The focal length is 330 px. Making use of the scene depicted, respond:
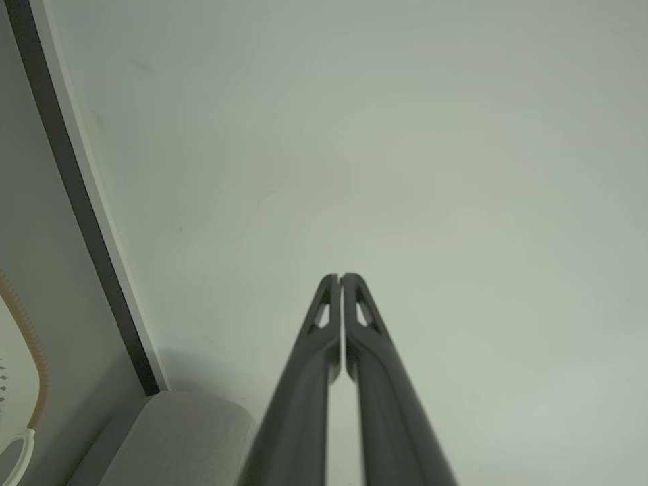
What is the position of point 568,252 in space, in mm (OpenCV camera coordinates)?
(483, 19, 625)

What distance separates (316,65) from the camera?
0.51 metres

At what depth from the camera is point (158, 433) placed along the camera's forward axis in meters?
0.61

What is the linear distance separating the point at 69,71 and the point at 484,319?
0.90 metres

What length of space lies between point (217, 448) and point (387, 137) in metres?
0.64

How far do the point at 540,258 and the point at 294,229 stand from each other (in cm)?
48.9

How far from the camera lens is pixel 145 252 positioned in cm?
67.0

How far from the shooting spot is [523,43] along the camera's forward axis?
0.48 meters

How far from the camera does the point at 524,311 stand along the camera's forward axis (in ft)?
2.26

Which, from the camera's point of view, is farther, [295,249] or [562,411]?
[562,411]

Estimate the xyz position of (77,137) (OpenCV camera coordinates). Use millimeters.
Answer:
(-416, -179, 564)

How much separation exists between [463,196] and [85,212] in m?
0.71

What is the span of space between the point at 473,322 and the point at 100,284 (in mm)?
809

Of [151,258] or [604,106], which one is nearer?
[604,106]

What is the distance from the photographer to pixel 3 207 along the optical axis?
19.44 inches

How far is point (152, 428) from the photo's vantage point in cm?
62.2

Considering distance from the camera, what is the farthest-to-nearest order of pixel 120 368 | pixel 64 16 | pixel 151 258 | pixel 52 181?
1. pixel 120 368
2. pixel 151 258
3. pixel 52 181
4. pixel 64 16

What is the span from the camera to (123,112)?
55.3 centimetres

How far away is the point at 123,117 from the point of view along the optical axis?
55.7 centimetres

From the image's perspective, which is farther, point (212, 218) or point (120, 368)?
point (120, 368)

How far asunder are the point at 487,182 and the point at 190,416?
725mm

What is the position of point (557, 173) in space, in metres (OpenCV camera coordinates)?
(0.409, -0.123, 0.562)

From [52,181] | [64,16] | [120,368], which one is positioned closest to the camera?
[64,16]
